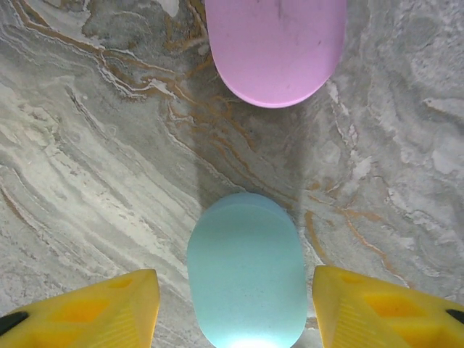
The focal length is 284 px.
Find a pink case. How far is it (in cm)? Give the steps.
Location: (275, 43)
Endpoints: (211, 53), (340, 53)
Span in pixels = 340 - 211 = 129 px
Physical span ≈ 3.8 cm
Distance = focal length * physical span / span in pixels = 284 * 3.8 / 129 = 8.4 cm
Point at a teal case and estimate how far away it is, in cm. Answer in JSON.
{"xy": [246, 269], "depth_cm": 9.4}
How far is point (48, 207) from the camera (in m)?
0.12
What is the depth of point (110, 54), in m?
0.11
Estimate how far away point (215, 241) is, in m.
0.09
